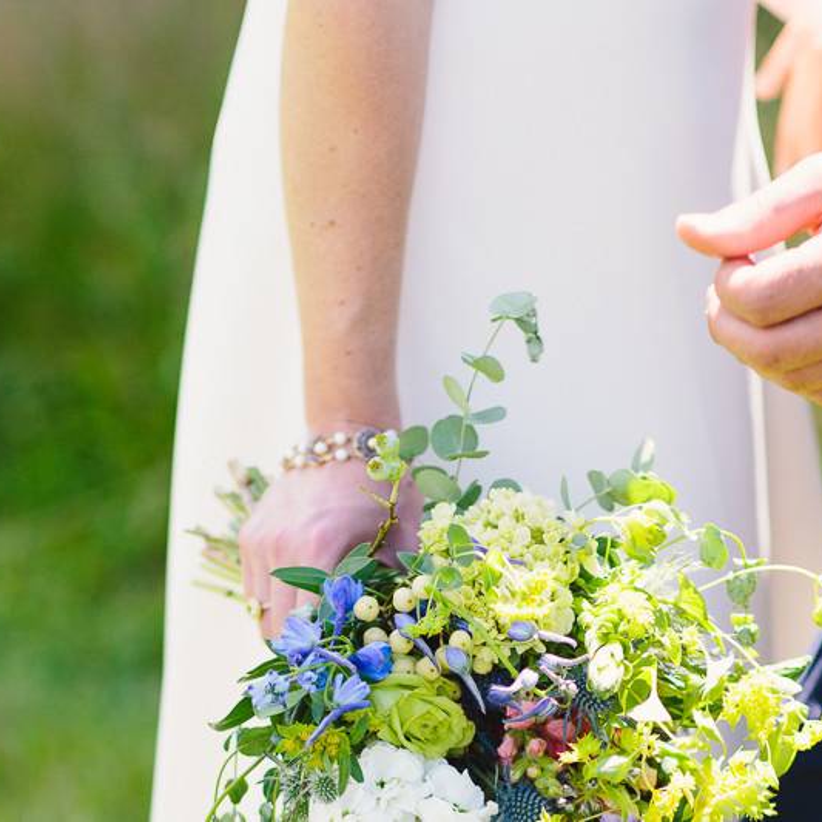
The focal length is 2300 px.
Input: What is the depth value of the white flower at 406,791? Answer in centimetres. Use a full sentence.
Output: The white flower at 406,791 lies at roughly 110.0 centimeters from the camera.
Input: Of the bridal bouquet at 517,650 and the beaded bracelet at 330,449, which lies nearer to the camera? Use a full sentence.
Output: Of the bridal bouquet at 517,650 and the beaded bracelet at 330,449, the camera is closer to the bridal bouquet.
Input: camera to the surface at 555,700 distance pls
Answer in centimetres. Use a full sentence.
Output: By my estimate, the surface at 555,700 is 111.4 centimeters from the camera.
